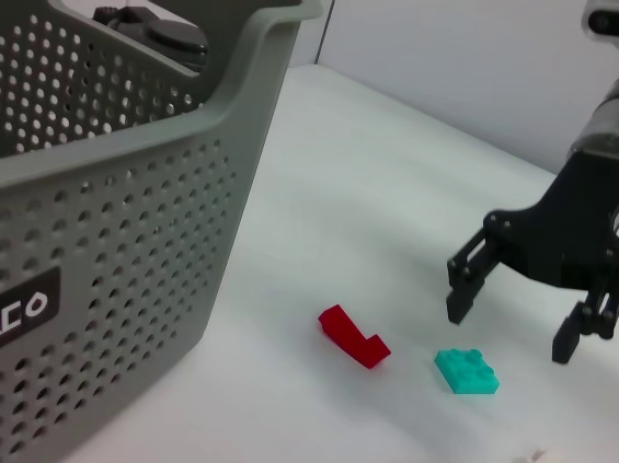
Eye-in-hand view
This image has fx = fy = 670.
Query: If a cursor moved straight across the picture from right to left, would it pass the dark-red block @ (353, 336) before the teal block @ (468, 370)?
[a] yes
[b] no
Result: b
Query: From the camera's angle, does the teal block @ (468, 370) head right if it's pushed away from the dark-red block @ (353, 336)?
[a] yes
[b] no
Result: a
